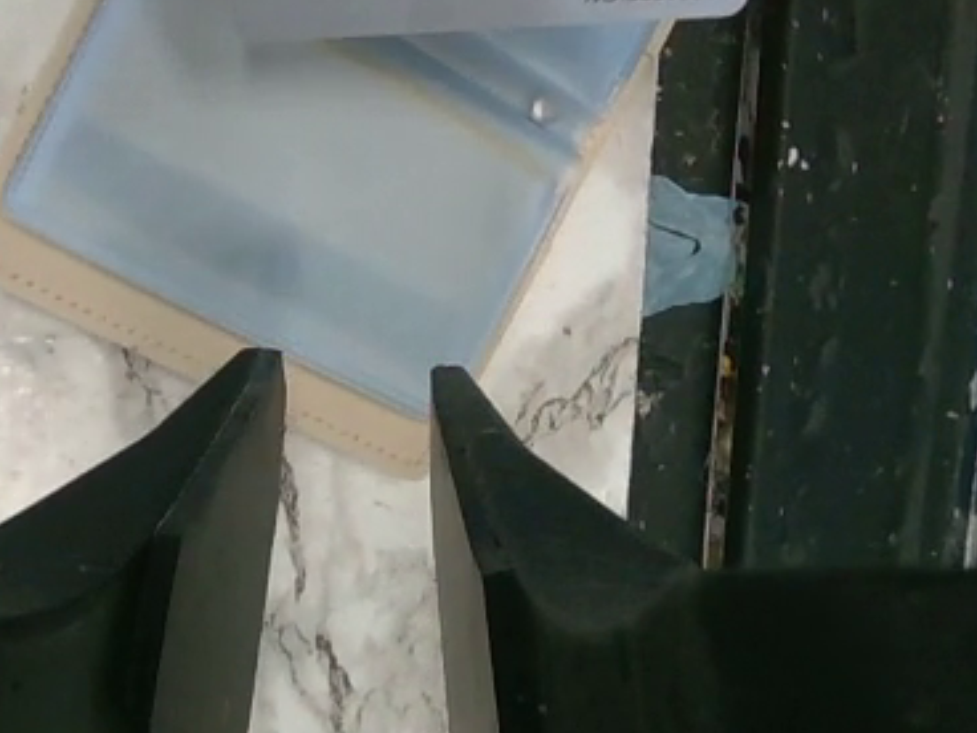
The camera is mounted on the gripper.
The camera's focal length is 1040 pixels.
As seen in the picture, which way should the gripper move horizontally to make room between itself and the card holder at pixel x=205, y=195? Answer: right
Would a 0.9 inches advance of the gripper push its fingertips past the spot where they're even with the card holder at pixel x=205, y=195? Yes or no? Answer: no
